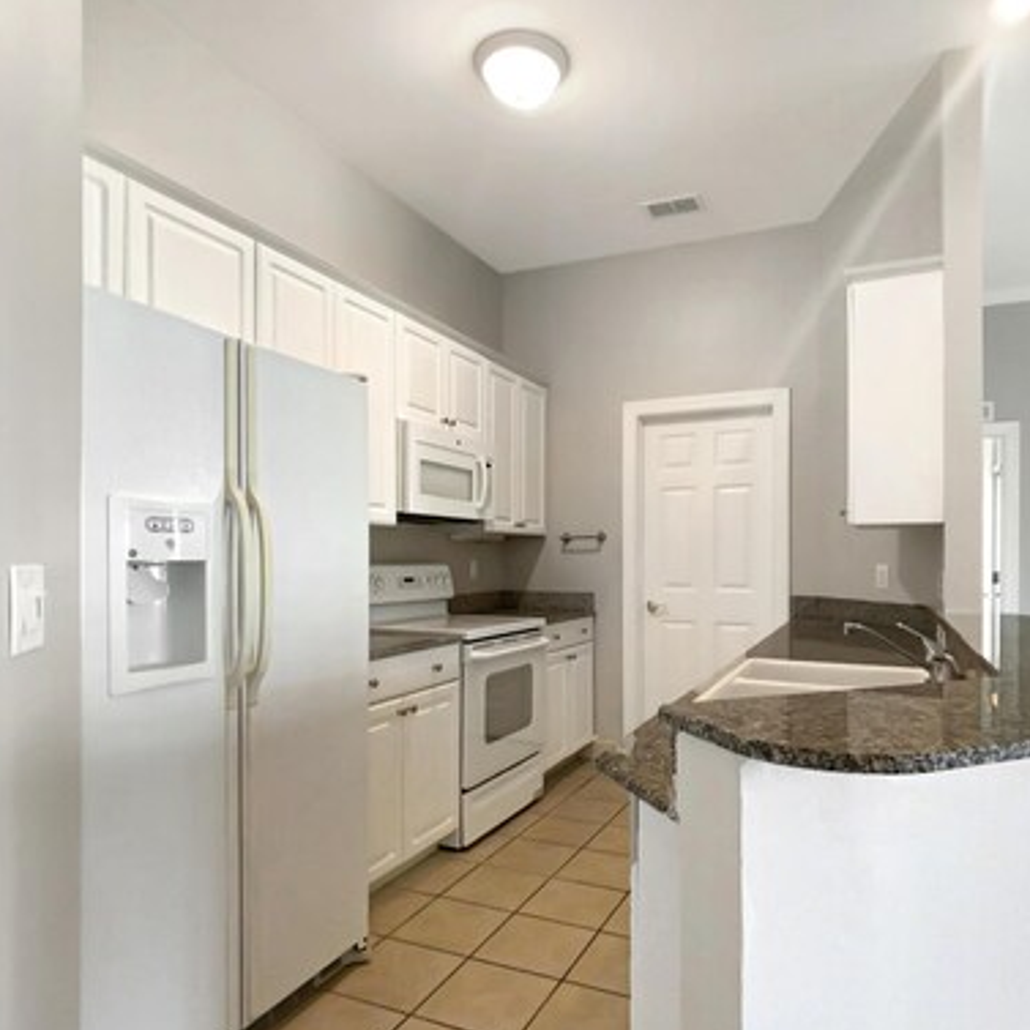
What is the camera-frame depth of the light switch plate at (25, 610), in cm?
110.9
